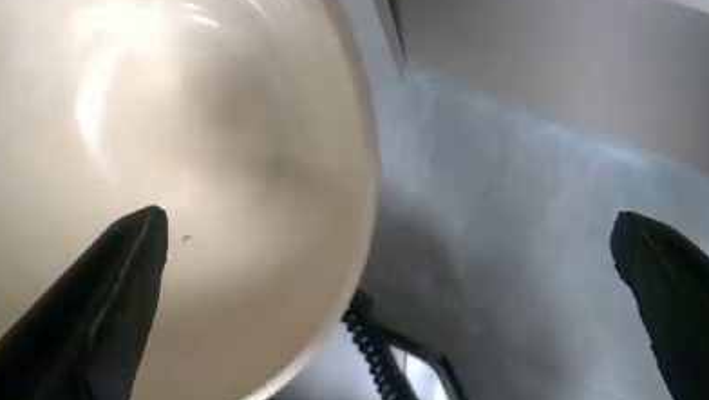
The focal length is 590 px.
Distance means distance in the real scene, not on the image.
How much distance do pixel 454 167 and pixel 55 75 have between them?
1.927ft

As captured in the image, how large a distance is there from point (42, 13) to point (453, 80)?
0.475 m

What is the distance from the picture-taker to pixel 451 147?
72.6cm

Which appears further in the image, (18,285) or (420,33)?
(420,33)

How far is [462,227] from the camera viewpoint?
2.350 ft

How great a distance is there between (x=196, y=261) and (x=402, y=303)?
55.6cm

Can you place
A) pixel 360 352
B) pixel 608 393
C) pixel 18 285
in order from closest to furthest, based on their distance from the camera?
pixel 18 285 → pixel 360 352 → pixel 608 393

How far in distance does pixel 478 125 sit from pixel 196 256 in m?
0.576

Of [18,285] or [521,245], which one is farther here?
[521,245]

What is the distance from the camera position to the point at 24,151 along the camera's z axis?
6.98 inches

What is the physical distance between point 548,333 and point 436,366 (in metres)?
0.250

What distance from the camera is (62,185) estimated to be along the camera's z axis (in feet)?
0.599

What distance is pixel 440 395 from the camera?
19.03 inches

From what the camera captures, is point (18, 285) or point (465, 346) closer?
point (18, 285)

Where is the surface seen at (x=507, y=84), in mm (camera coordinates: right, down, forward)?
(149, -112, 586)

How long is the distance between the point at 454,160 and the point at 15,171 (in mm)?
593

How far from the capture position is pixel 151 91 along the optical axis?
18.2 cm

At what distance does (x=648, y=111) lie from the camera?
1.819ft

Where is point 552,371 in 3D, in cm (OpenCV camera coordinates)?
(23.2, 20.1, 68.0)

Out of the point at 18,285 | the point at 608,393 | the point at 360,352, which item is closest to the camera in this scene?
the point at 18,285

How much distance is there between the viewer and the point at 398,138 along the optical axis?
29.23 inches

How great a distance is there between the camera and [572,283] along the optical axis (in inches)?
26.85

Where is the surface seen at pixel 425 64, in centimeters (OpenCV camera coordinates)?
(7.2, -13.6, 60.6)
